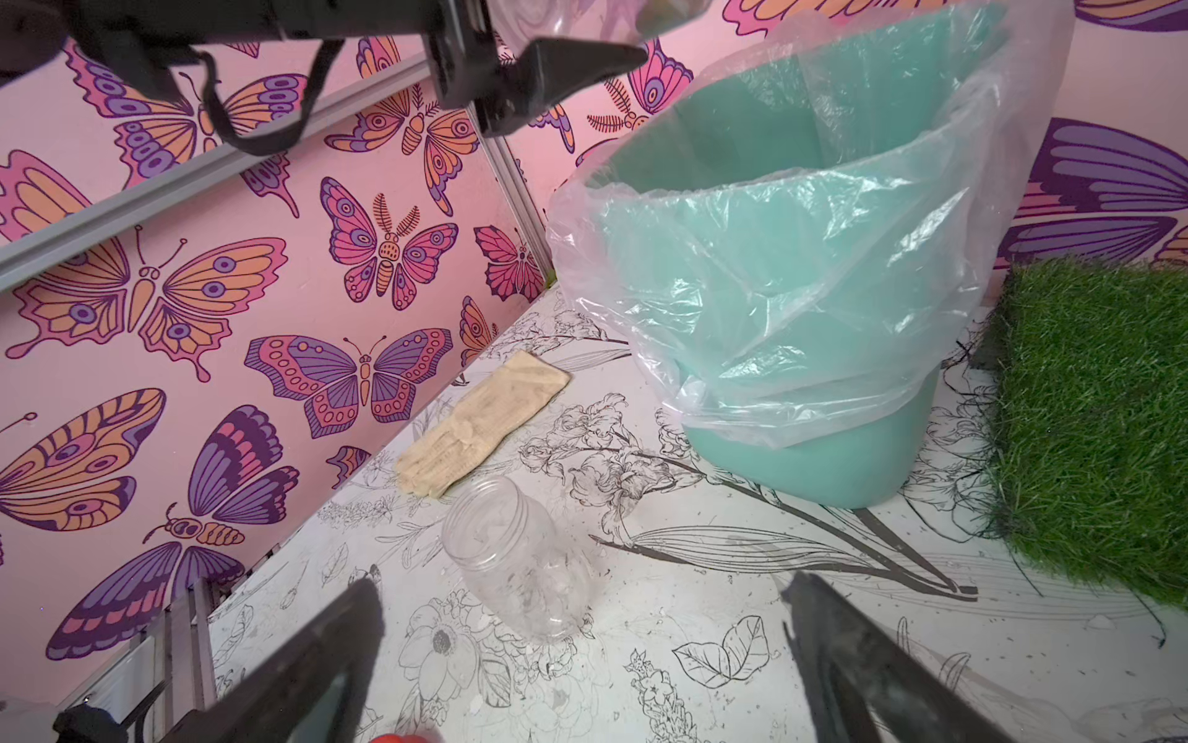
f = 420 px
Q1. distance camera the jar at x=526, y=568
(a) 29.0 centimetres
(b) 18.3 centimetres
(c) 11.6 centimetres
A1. a

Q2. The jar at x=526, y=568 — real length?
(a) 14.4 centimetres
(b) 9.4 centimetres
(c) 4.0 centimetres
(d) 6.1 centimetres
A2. a

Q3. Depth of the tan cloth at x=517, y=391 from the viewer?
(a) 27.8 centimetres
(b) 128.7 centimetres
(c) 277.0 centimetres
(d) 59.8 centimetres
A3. d

